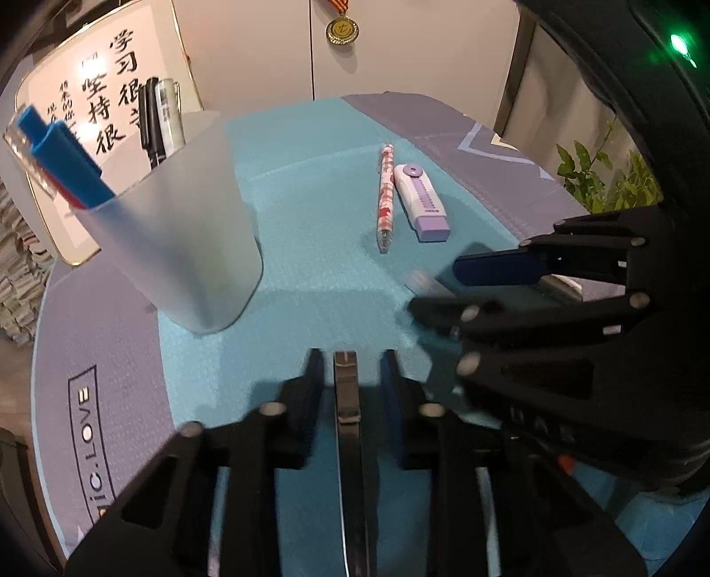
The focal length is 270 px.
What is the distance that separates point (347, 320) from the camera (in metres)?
0.14

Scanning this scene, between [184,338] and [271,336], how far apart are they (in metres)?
0.05

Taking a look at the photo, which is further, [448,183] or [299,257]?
[448,183]

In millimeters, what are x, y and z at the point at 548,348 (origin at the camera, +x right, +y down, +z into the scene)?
(53, 16, 61)

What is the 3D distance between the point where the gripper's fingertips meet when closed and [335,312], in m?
0.03

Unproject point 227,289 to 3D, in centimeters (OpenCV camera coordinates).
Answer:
(-6.3, 0.0, 12.3)

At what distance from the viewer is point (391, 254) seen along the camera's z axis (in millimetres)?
165

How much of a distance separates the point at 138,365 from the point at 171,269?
0.08 m

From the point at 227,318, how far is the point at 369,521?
0.12 meters

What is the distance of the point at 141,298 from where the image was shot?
0.14m

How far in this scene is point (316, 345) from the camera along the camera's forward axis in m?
0.13

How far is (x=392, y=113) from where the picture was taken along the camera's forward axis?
0.30 m

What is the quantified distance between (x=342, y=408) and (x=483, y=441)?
0.201 ft

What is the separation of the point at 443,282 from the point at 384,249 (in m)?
0.04

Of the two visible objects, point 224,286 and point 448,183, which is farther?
point 448,183

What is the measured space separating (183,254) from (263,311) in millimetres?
60

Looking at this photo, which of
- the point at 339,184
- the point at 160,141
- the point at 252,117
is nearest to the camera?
the point at 160,141

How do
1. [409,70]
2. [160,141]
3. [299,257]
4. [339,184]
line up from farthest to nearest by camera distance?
1. [409,70]
2. [339,184]
3. [299,257]
4. [160,141]

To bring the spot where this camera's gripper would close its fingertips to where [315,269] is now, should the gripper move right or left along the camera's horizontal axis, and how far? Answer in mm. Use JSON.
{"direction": "left", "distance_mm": 24}

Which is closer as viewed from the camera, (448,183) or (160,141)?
(160,141)

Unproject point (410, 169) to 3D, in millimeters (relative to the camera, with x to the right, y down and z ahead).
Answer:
(41, -92, 193)

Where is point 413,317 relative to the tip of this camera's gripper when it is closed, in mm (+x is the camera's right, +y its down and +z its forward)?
(29, -21, 7)

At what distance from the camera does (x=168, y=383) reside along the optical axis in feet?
0.38

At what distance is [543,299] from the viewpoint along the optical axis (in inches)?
5.88

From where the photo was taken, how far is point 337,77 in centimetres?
43.4

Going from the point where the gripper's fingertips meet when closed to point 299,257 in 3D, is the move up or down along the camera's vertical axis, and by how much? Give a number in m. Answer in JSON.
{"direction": "up", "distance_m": 0.055}

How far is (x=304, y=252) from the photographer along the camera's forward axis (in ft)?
0.54
